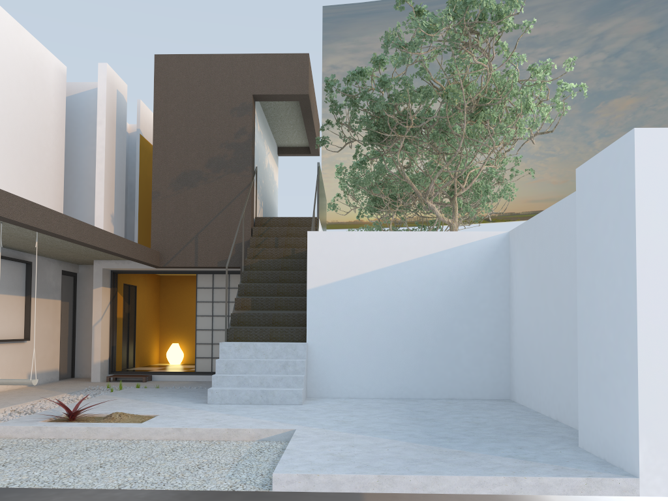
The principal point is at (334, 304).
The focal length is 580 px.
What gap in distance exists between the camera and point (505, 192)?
15076 millimetres

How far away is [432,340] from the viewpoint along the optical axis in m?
7.71

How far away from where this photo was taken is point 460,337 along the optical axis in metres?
7.71

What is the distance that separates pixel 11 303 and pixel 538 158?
56.9 feet

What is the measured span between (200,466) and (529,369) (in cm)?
419

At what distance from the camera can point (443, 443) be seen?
15.4 feet

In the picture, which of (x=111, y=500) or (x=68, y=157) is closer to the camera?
(x=111, y=500)

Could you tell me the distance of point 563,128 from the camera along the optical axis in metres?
19.8

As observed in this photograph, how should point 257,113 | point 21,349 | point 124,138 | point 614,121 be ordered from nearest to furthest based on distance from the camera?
point 21,349 < point 257,113 < point 124,138 < point 614,121

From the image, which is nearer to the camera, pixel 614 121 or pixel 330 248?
pixel 330 248

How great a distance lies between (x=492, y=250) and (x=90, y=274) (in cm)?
768

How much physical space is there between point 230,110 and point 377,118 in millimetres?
2609

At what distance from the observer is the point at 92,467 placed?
430 cm

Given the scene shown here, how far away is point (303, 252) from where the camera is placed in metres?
9.48

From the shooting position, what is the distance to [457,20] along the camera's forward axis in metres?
7.46

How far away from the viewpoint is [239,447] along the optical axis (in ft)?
16.6

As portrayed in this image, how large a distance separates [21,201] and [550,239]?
5.48 metres

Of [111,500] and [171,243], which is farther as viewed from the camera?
[171,243]

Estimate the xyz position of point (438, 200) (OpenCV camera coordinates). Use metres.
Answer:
(2.71, -2.72, 15.01)

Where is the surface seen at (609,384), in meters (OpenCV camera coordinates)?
(1.95, 0.56, 4.07)

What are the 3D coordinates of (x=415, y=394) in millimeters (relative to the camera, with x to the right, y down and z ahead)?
(1085, 1194, 7692)

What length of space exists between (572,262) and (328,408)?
3.07m

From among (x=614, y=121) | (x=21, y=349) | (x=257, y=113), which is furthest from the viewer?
(x=614, y=121)
